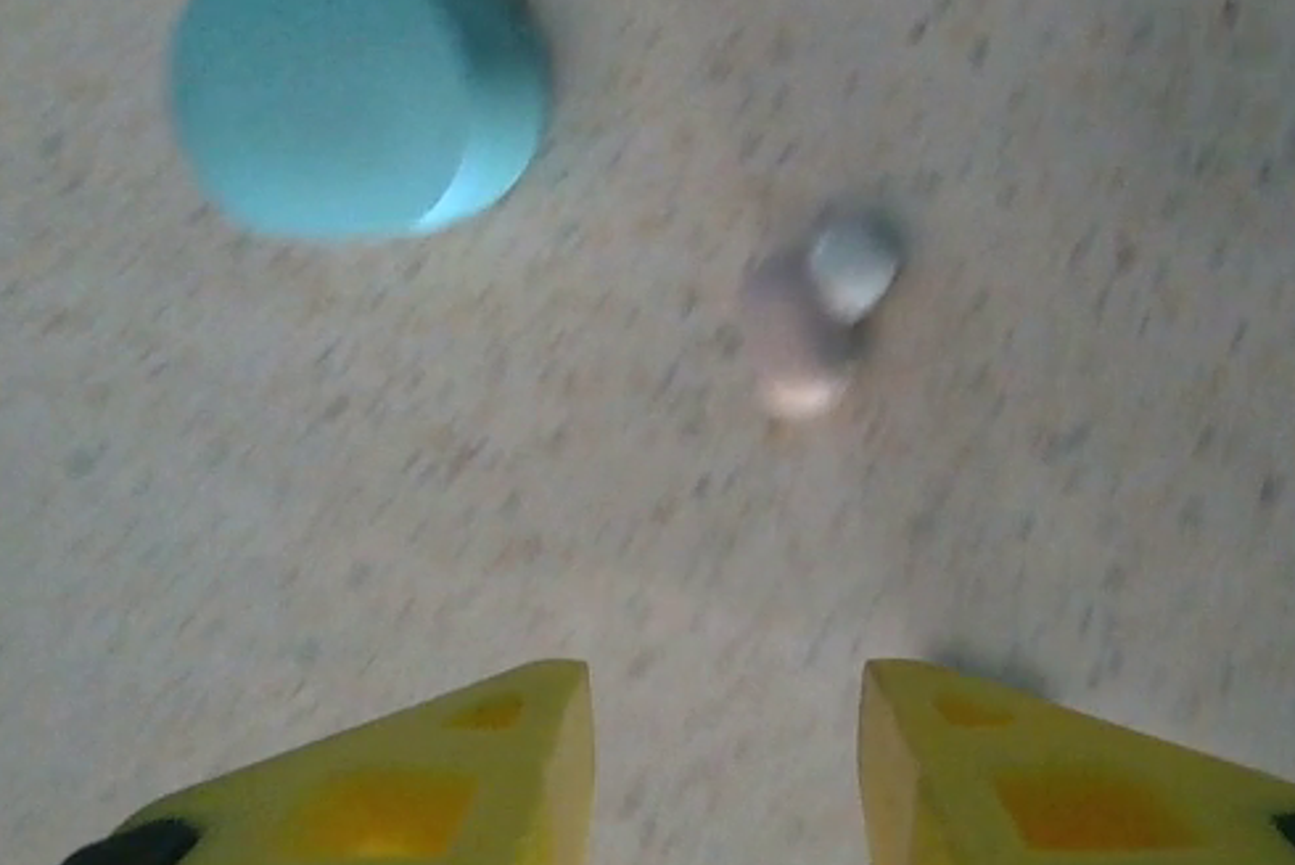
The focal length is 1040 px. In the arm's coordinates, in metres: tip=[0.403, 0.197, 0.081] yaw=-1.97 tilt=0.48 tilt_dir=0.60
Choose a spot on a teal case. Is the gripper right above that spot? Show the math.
Teal case: at (358, 96)
Where the gripper would land: (902, 476)
Gap right in the picture ≈ -0.072 m
Gap up in the picture ≈ 0.055 m
Picture right, in the arm's axes = (cos(yaw), sin(yaw)) = (cos(-1.97), sin(-1.97)) = (-0.389, -0.921)
Picture up, in the arm's axes = (-sin(yaw), cos(yaw)) = (0.921, -0.389)
Move = gap right × picture right + gap up × picture up = -0.072 × (-0.389, -0.921) + 0.055 × (0.921, -0.389) = (0.079, 0.045) m
Goal = tip + move = (0.403, 0.197) + (0.079, 0.045) = (0.482, 0.242) m
Distance to move = √(0.079² + 0.045²) = 0.091 m
Lined up (within 0.02 m)? 0.091 ≥ 0.02, so no
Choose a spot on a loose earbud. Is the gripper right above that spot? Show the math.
Loose earbud: at (804, 321)
Where the gripper would land: (902, 476)
Gap right in the picture ≈ -0.015 m
Gap up in the picture ≈ 0.022 m
Picture right, in the arm's axes = (cos(yaw), sin(yaw)) = (cos(-1.97), sin(-1.97)) = (-0.389, -0.921)
Picture up, in the arm's axes = (-sin(yaw), cos(yaw)) = (0.921, -0.389)
Move = gap right × picture right + gap up × picture up = -0.015 × (-0.389, -0.921) + 0.022 × (0.921, -0.389) = (0.026, 0.005) m
Goal = tip + move = (0.403, 0.197) + (0.026, 0.005) = (0.429, 0.202) m
Distance to move = √(0.026² + 0.005²) = 0.026 m
Lined up (within 0.02 m)? 0.026 ≥ 0.02, so no
